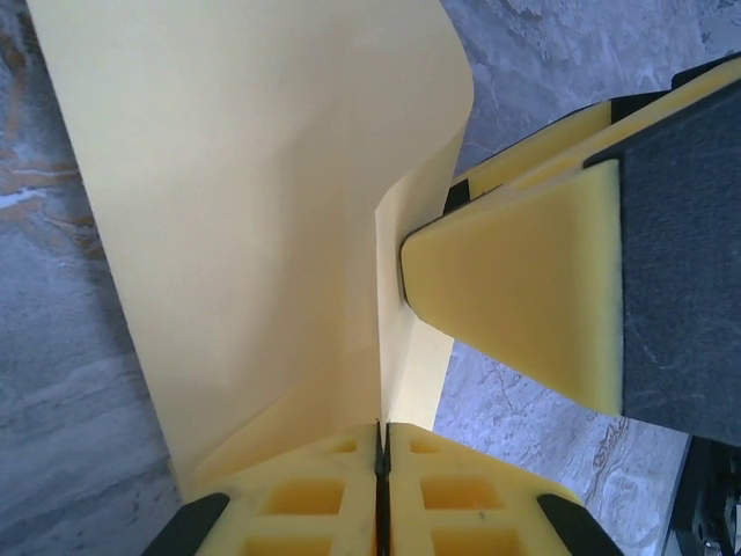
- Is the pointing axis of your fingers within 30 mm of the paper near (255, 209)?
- Nope.
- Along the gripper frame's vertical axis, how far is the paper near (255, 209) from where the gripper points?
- 45 mm up.
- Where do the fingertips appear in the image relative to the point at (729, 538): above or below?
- Above.
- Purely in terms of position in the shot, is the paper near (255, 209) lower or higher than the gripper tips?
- Higher.
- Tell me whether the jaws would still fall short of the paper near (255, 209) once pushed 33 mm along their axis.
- Nope.
